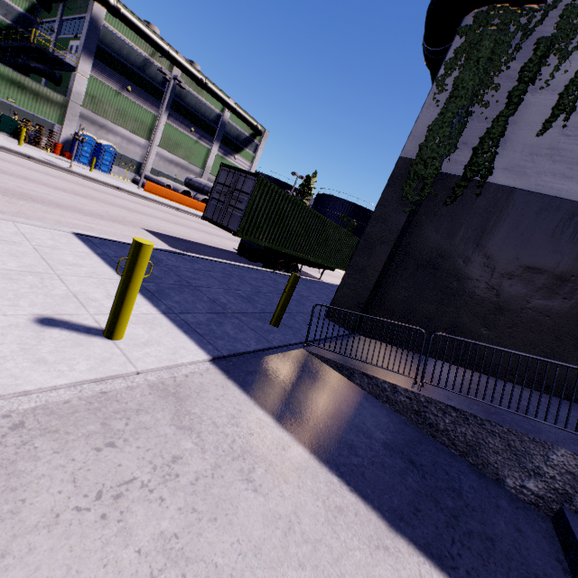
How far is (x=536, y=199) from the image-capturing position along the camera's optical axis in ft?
21.7

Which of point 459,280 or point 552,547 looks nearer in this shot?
point 552,547

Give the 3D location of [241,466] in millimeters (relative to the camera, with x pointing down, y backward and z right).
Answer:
(1504, -2449, -402)

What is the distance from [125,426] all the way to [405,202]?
7713mm

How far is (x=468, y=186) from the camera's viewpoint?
7359mm

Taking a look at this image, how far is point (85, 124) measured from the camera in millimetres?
28656

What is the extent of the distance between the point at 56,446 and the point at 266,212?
1062 cm

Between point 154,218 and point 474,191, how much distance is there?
14.5m

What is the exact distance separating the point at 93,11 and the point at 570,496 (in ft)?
133

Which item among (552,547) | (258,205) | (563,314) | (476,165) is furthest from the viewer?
(258,205)

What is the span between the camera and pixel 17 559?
140 cm

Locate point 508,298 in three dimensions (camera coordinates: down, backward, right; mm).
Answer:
(222, -6773, 5133)

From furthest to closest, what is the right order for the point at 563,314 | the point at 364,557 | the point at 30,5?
1. the point at 30,5
2. the point at 563,314
3. the point at 364,557

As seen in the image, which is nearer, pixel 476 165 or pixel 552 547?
pixel 552 547

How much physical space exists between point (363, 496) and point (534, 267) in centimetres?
666

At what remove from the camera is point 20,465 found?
1783 mm

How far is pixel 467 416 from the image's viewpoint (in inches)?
163

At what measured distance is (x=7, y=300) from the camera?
3.21 meters

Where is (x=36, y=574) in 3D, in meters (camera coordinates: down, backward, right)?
(1.37, -1.38, -1.21)

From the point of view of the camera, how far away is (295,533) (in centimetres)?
209

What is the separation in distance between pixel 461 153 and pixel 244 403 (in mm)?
8109

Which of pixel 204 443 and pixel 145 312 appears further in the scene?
pixel 145 312

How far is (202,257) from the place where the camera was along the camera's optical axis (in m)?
9.48
